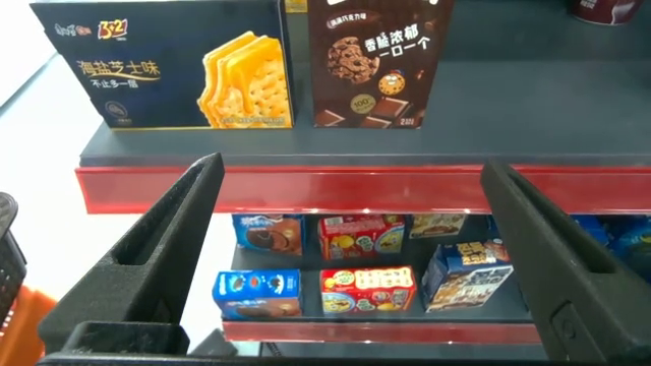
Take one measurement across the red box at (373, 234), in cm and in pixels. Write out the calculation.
True size ≈ 15.4 cm
Edge pixels: (320, 238), (403, 233)
Apparent size = √((403 − 320)² + (238 − 233)²) = 83 px
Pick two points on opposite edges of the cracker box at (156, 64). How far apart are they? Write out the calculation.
True size ≈ 17.0 cm
Edge pixels: (68, 64), (288, 64)
Apparent size = 288 − 68 = 220 px
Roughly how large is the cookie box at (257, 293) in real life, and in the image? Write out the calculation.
True size ≈ 13.9 cm
Edge pixels: (213, 295), (299, 293)
Apparent size = √((299 − 213)² + (295 − 293)²) = 86 px
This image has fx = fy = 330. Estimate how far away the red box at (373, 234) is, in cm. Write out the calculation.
Depth = focal length × true size ÷ apparent size = 330 × 15.4 ÷ 83 = 61.2 cm
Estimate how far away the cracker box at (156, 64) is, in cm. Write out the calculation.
Depth = focal length × true size ÷ apparent size = 330 × 17.0 ÷ 220 = 25.5 cm
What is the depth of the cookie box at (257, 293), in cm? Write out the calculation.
Depth = focal length × true size ÷ apparent size = 330 × 13.9 ÷ 86 = 53.3 cm
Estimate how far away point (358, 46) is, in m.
0.239
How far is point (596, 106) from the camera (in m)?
0.303
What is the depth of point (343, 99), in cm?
27.1
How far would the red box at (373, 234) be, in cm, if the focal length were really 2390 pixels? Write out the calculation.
Depth = focal length × true size ÷ apparent size = 2390 × 15.4 ÷ 83 = 443.4 cm
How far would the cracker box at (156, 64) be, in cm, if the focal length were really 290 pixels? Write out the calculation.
Depth = focal length × true size ÷ apparent size = 290 × 17.0 ÷ 220 = 22.4 cm
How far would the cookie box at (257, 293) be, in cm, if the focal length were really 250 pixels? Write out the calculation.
Depth = focal length × true size ÷ apparent size = 250 × 13.9 ÷ 86 = 40.4 cm
